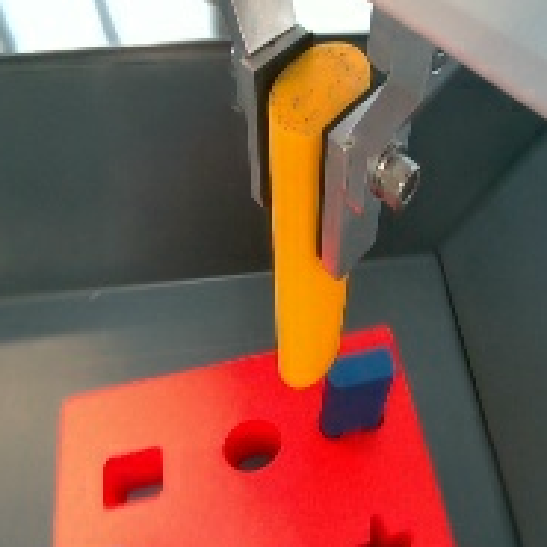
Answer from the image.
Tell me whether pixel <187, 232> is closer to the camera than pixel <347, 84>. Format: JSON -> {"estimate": false}
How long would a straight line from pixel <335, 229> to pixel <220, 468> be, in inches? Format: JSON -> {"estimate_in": 7.4}
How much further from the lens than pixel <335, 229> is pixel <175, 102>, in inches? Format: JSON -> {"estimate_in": 8.2}
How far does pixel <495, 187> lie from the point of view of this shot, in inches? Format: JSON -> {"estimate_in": 15.4}
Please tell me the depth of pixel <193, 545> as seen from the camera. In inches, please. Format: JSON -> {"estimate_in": 10.4}
